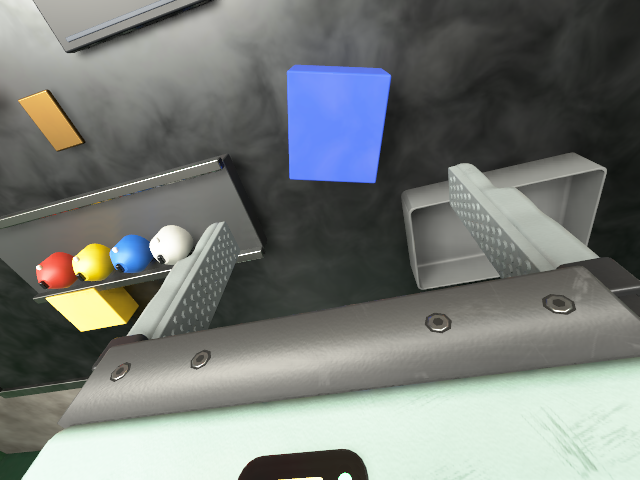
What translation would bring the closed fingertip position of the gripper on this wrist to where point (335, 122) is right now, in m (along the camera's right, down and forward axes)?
(0.007, -0.095, 0.127)

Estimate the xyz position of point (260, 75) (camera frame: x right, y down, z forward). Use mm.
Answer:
(-62, -171, 313)

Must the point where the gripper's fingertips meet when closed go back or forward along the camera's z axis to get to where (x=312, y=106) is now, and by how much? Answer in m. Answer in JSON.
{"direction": "forward", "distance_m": 0.120}

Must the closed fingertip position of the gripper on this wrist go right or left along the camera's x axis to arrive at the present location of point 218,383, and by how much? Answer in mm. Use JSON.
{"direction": "left", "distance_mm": 27}

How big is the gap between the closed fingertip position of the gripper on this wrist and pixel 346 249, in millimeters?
286

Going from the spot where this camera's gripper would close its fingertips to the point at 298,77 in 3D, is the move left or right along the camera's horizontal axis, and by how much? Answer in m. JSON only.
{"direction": "left", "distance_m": 0.026}

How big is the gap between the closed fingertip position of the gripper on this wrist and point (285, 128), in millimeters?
226

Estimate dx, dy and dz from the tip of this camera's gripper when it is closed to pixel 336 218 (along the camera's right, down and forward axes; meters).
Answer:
(0.015, -0.015, 0.254)

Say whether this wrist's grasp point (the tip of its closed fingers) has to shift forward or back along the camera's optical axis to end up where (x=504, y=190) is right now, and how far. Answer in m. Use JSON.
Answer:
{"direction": "back", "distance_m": 0.044}

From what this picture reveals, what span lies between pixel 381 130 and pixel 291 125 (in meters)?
0.084

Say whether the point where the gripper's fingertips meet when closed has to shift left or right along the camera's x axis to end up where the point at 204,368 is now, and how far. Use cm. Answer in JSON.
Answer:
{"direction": "left", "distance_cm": 3.2}

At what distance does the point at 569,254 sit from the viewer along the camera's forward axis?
77 mm

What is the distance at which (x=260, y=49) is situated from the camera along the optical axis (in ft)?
0.983

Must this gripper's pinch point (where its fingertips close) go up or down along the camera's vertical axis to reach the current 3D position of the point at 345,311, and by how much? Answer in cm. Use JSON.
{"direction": "down", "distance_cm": 2.9}

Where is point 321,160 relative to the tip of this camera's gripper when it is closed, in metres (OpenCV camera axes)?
(-0.006, -0.065, 0.148)

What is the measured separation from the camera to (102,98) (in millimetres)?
331

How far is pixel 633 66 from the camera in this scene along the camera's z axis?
297 mm

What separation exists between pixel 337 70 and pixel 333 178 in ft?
0.319

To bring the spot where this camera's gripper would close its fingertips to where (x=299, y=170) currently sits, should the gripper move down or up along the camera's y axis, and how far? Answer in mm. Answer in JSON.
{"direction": "up", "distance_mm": 57}
